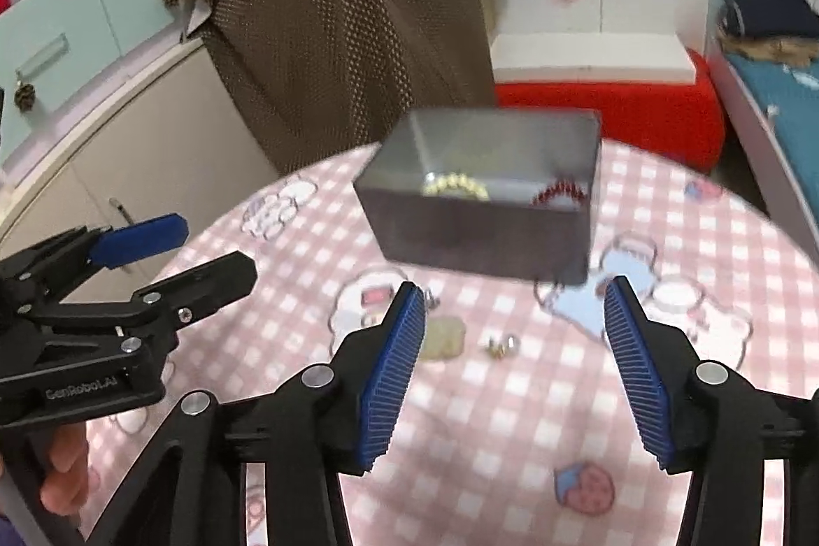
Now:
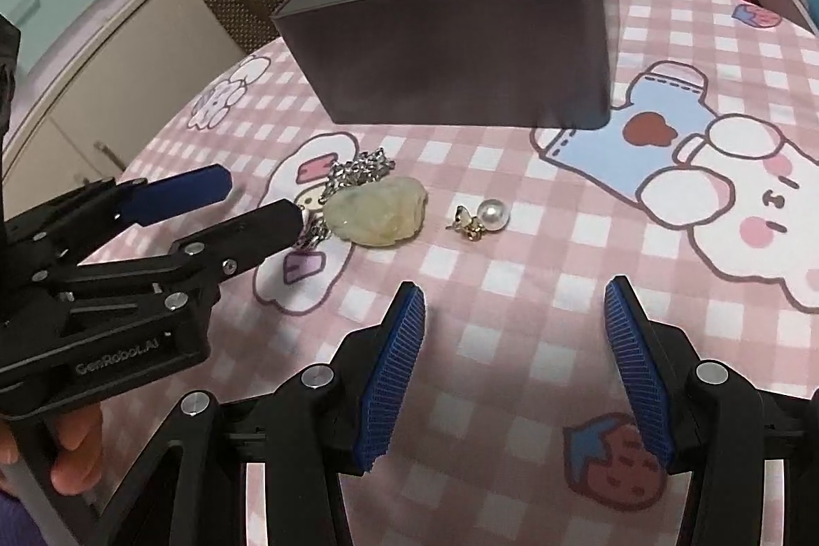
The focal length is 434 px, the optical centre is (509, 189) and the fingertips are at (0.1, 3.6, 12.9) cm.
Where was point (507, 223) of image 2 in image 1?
[520, 349]
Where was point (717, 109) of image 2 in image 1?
[660, 273]
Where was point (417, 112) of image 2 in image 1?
[453, 262]
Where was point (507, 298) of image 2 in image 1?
[520, 395]
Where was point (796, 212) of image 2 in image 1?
[705, 346]
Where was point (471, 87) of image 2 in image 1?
[495, 255]
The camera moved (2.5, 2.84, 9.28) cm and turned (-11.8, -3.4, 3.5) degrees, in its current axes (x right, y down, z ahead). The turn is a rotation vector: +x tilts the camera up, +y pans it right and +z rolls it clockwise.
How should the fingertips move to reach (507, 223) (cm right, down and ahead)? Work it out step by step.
In image 1: (520, 349)
Lens distortion: small
Without the rotation = (520, 349) rotated by (11.8, 3.4, -3.5) degrees = (551, 252)
Disparity in x = 551 − 507 = 44 px
Pixels from centre = 551 − 509 = 42 px
Depth = (focal length × move right − pixels from centre × move ahead) ÷ disparity = (434 × 2.5 − 42 × 9.28) ÷ 44 = (1085 − 389.76) ÷ 44 = 695.24 ÷ 44 = 15.8 cm
Right of the camera = (x − centre x) × depth ÷ focal length = (507 − 509) × 15.8 ÷ 434 = -0.1 cm
Down from the camera = (y − centre y) × depth ÷ focal length = (223 − 189) × 15.8 ÷ 434 = 1.2 cm
From the fingertips = (right, down, depth) − fingertips = (-0.1, 1.2, 15.8) − (0.1, 3.6, 12.9) = (-0.2, -2.4, 2.9) cm
Is that point where the fingertips would close? no
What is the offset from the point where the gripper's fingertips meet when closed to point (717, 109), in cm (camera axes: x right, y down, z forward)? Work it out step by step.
In image 1: (660, 273)
Lens distortion: too large to triangulate
Depth by eye ≈ 17.1 cm
Right of the camera ≈ 9.1 cm
Down from the camera ≈ -3.5 cm
From the fingertips = (right, down, depth) − fingertips = (9.1, -3.5, 17.1) − (0.1, 3.6, 12.9) = (9.0, -7.1, 4.2) cm
Is that point where the fingertips would close? no
